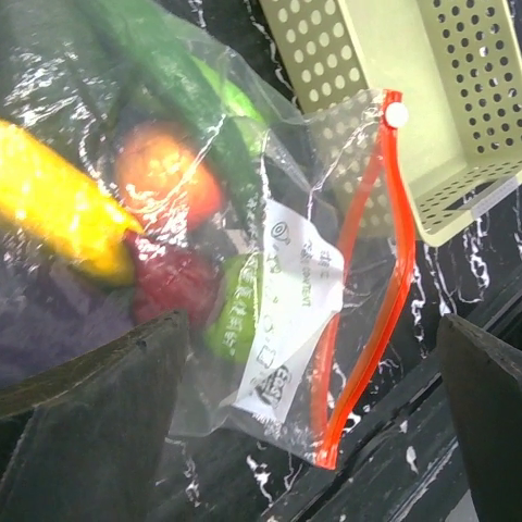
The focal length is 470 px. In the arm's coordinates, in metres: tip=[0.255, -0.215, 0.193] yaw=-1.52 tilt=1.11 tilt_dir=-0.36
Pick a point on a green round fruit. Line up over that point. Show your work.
Green round fruit: at (228, 332)
Spot straight below the gripper: (133, 312)
Gap right in the image ≈ 0.026 m
Gap up in the image ≈ -0.008 m
Image right, in the arm's axes = (cos(yaw), sin(yaw)) = (cos(-1.52), sin(-1.52)) = (0.051, -0.999)
Image up, in the arm's axes = (-sin(yaw), cos(yaw)) = (0.999, 0.051)
Move = gap right · image right + gap up · image up = 0.026 · (0.051, -0.999) + (-0.008) · (0.999, 0.051) = (-0.007, -0.026) m
Goal = tip + move = (0.255, -0.215) + (-0.007, -0.026) = (0.248, -0.241) m
Length of the move = √((-0.007)² + (-0.026)²) = 0.027 m
Already lined up (within 0.02 m)? 0.027 ≥ 0.02, so no
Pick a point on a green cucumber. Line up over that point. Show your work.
Green cucumber: at (128, 24)
Spot straight below the gripper: (133, 312)
Gap right in the image ≈ -0.030 m
Gap up in the image ≈ 0.140 m
Image right, in the arm's axes = (cos(yaw), sin(yaw)) = (cos(-1.52), sin(-1.52)) = (0.051, -0.999)
Image up, in the arm's axes = (-sin(yaw), cos(yaw)) = (0.999, 0.051)
Move = gap right · image right + gap up · image up = -0.030 · (0.051, -0.999) + 0.140 · (0.999, 0.051) = (0.138, 0.037) m
Goal = tip + move = (0.255, -0.215) + (0.138, 0.037) = (0.393, -0.178) m
Length of the move = √(0.138² + 0.037²) = 0.143 m
Already lined up (within 0.02 m)? 0.143 ≥ 0.02, so no
